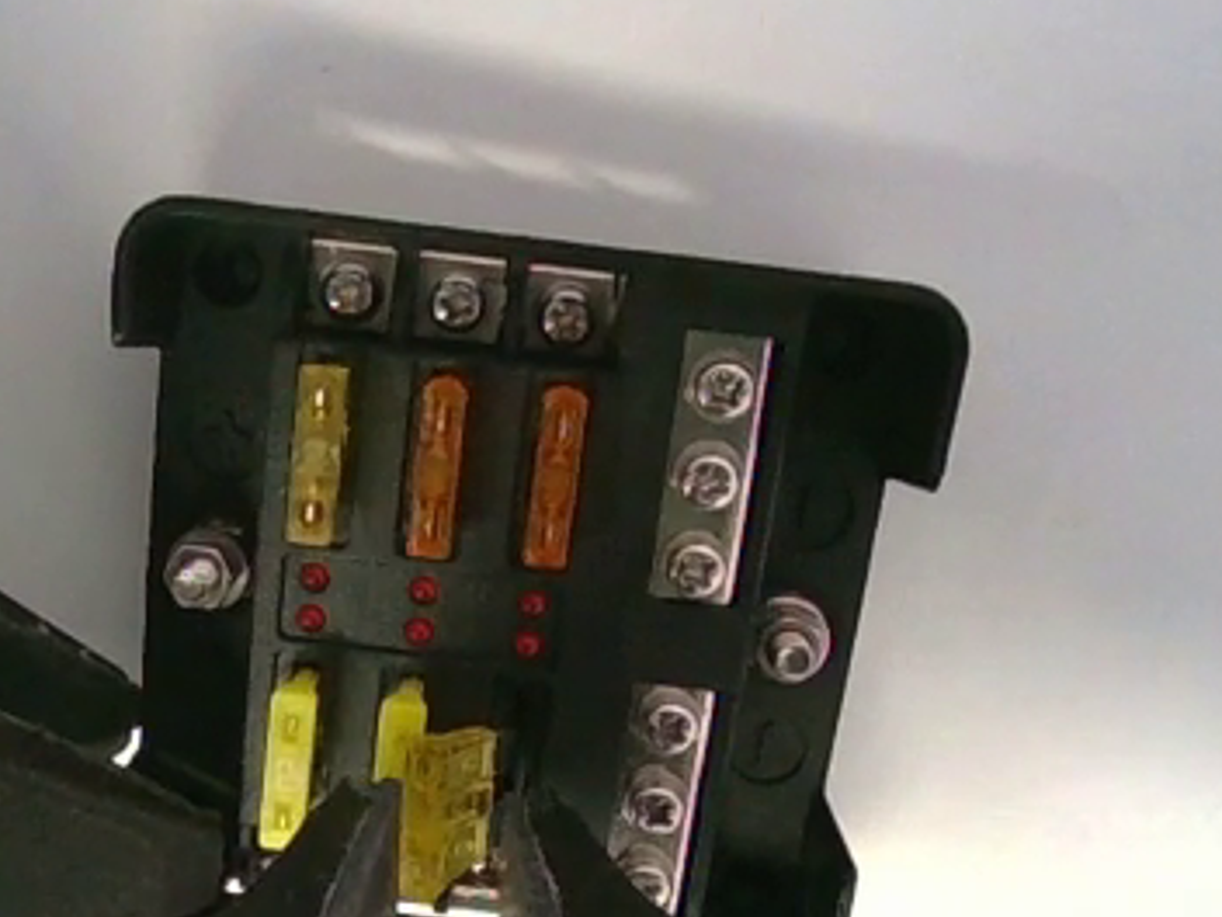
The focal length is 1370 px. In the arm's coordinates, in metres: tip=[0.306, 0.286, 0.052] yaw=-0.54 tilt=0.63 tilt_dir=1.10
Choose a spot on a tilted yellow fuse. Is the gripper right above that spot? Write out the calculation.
Tilted yellow fuse: at (453, 790)
Spot straight below the gripper: (424, 794)
Offset right in the image ~ 0.003 m
Offset up in the image ~ 0.001 m
Image right, in the arm's axes = (cos(yaw), sin(yaw)) = (cos(-0.54), sin(-0.54)) = (0.858, -0.514)
Image up, in the arm's axes = (-sin(yaw), cos(yaw)) = (0.514, 0.858)
Move = offset right * image right + offset up * image up = 0.003 * (0.858, -0.514) + 0.001 * (0.514, 0.858) = (0.003, -0.001) m
Target = tip + move = (0.306, 0.286) + (0.003, -0.001) = (0.309, 0.285) m
Distance to move = sqrt(0.003**2 + (-0.001)**2) = 0.003 m
Lined up (within 0.02 m)? 0.003 < 0.02, so yes
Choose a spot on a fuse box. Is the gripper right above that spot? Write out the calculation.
Fuse box: at (532, 550)
Spot straight below the gripper: (424, 794)
Offset right in the image ~ 0.012 m
Offset up in the image ~ 0.028 m
Image right, in the arm's axes = (cos(yaw), sin(yaw)) = (cos(-0.54), sin(-0.54)) = (0.858, -0.514)
Image up, in the arm's axes = (-sin(yaw), cos(yaw)) = (0.514, 0.858)
Move = offset right * image right + offset up * image up = 0.012 * (0.858, -0.514) + 0.028 * (0.514, 0.858) = (0.025, 0.018) m
Target = tip + move = (0.306, 0.286) + (0.025, 0.018) = (0.331, 0.304) m
Distance to move = sqrt(0.025**2 + 0.018**2) = 0.031 m
Lined up (within 0.02 m)? 0.031 >= 0.02, so no
